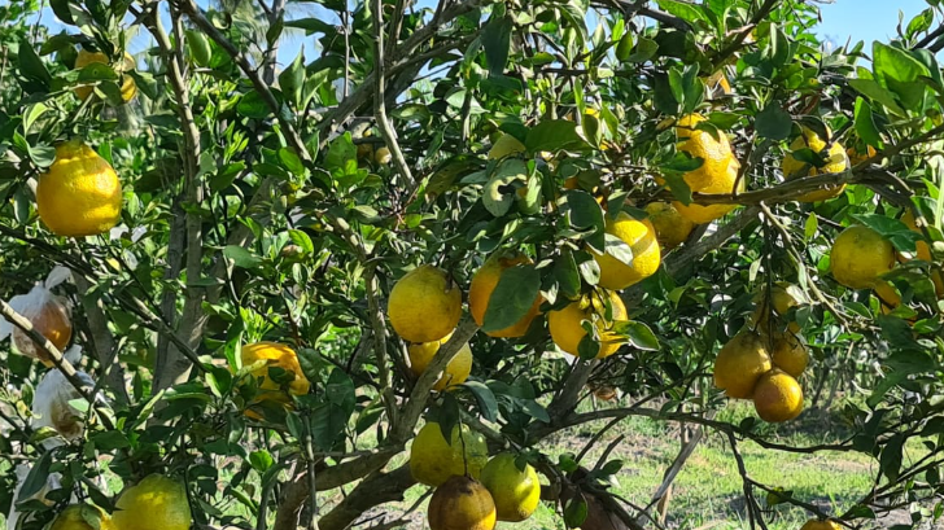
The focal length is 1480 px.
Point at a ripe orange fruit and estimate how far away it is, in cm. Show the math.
Position in the image: (79, 192)
Edge pixels: (71, 141), (84, 235)
Apparent span = sqrt((84 - 71)^2 + (235 - 141)^2) = 95 px
True span ≈ 9.2 cm
Distance from the camera = focal length * true span / apparent span = 1480 * 9.2 / 95 = 143.3 cm
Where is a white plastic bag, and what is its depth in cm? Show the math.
Position in the image: (60, 402)
Edge pixels: (52, 446), (71, 346)
Apparent span = sqrt((71 - 52)^2 + (446 - 346)^2) = 102 px
True span ≈ 12.8 cm
Distance from the camera = focal length * true span / apparent span = 1480 * 12.8 / 102 = 185.7 cm
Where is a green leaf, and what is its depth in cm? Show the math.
Position in the image: (511, 297)
Edge pixels: (488, 331), (532, 266)
Apparent span = sqrt((532 - 488)^2 + (331 - 266)^2) = 78 px
True span ≈ 6.0 cm
Distance from the camera = focal length * true span / apparent span = 1480 * 6.0 / 78 = 113.8 cm
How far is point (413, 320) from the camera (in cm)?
131.7
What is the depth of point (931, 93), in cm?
110.7
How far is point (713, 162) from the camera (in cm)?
127.9
